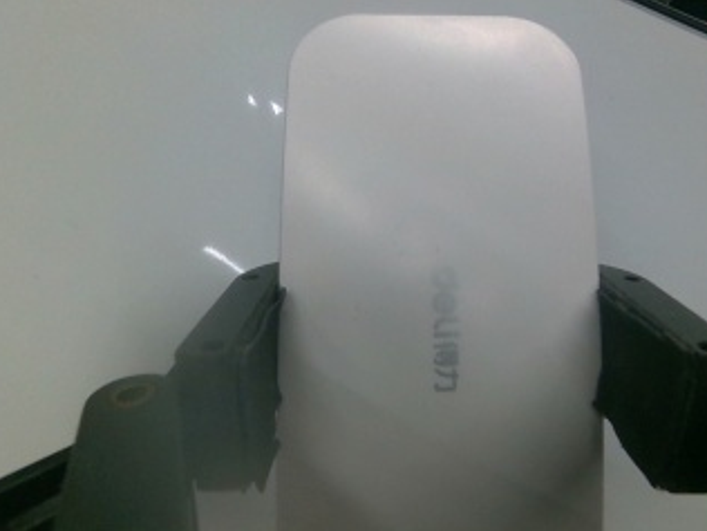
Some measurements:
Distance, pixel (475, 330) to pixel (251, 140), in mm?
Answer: Around 122 millimetres, point to point.
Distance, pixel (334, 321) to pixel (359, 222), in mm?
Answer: Around 19 millimetres, point to point.
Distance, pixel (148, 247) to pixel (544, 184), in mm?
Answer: Around 142 millimetres, point to point.
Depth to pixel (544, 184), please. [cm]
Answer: Its depth is about 9.0 centimetres.
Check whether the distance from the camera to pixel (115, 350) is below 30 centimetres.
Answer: Yep
